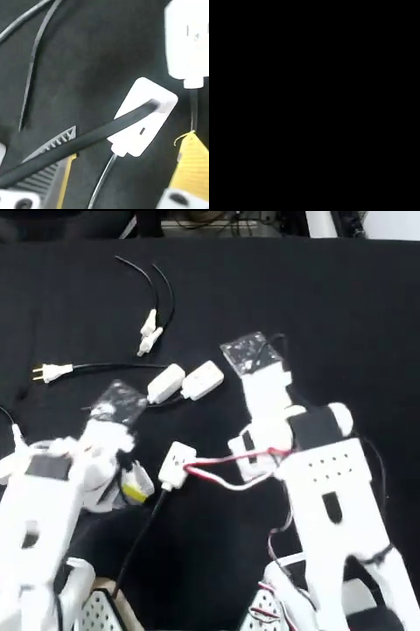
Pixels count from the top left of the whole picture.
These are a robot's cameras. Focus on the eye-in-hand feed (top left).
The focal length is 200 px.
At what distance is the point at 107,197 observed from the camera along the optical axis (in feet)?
0.588

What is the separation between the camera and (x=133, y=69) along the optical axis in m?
0.166

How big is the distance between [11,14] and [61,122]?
0.111 metres

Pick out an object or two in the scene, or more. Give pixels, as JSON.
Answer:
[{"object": "thick black strand", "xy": [84, 139]}]

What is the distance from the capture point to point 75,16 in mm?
172

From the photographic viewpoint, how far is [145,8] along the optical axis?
0.162 metres

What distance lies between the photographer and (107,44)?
0.555 feet

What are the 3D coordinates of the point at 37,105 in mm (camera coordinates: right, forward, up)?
(-63, 181, -1)

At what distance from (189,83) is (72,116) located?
9.9cm

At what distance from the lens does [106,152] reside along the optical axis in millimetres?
176

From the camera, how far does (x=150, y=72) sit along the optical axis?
6.46 inches

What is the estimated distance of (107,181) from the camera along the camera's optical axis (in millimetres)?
178

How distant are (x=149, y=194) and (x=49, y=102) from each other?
0.394ft

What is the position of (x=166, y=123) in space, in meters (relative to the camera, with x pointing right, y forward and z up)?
(0.051, 0.165, -0.015)

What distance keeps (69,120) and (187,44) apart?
0.111 meters

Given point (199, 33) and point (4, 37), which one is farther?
point (4, 37)
